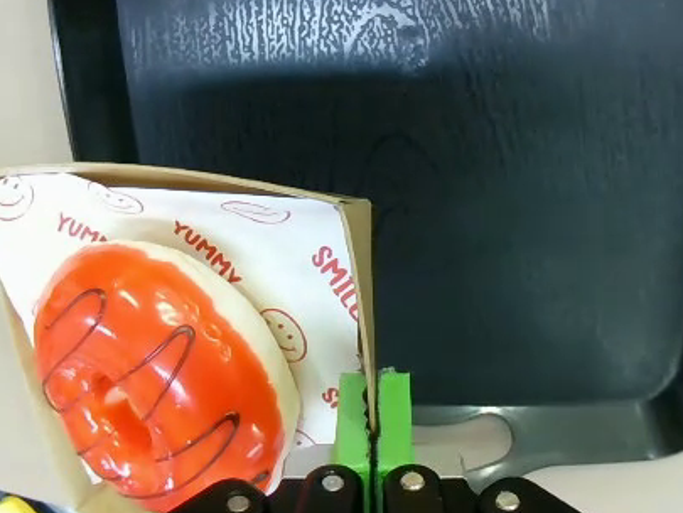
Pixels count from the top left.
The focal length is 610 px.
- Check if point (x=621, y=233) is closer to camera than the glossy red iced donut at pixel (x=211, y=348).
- no
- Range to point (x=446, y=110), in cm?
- Somewhere near 23.1 centimetres.
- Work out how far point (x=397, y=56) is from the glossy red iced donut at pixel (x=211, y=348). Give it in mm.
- Roughly 141 millimetres.
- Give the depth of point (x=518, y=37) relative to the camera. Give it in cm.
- Around 21.4 centimetres.
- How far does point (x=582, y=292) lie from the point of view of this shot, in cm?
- It's about 25.5 centimetres away.
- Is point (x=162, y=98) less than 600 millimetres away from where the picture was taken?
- yes
